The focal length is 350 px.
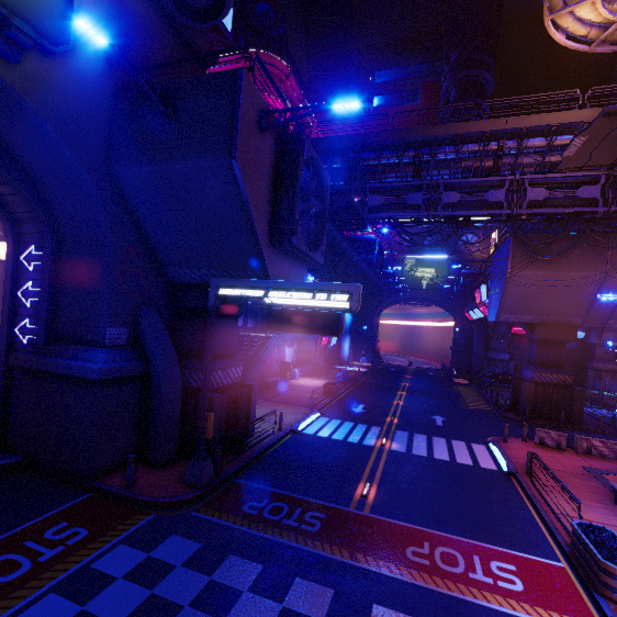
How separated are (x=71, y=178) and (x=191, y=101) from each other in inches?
186

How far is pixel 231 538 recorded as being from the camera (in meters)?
9.39

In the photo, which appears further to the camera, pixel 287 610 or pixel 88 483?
pixel 88 483

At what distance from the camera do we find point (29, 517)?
9418 mm

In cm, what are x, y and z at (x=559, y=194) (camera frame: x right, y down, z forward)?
(1543, -695, 2258)

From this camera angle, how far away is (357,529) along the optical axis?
34.2 ft

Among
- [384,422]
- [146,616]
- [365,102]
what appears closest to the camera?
[146,616]

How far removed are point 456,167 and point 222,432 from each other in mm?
22285

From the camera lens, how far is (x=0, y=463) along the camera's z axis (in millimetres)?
11523

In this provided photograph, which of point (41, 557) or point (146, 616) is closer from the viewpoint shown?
point (146, 616)

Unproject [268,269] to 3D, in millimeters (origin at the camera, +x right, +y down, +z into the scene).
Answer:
(-1516, -1422, 13113)

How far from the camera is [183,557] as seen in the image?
333 inches

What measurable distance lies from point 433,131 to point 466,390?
28257 mm

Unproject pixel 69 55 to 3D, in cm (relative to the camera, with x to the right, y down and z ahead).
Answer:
(-722, -760, 1074)

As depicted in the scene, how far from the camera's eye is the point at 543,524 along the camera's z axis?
465 inches

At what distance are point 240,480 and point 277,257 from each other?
864 cm

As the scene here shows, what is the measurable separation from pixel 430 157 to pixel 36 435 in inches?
1014

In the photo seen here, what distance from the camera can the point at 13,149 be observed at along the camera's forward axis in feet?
37.0

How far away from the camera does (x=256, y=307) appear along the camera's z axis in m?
42.8

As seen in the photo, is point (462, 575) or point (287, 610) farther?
point (462, 575)

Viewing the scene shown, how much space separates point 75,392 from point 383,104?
77.6 metres

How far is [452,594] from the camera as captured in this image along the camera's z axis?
813 centimetres

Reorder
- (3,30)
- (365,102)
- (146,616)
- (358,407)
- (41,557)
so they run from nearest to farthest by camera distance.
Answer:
1. (146,616)
2. (41,557)
3. (3,30)
4. (358,407)
5. (365,102)
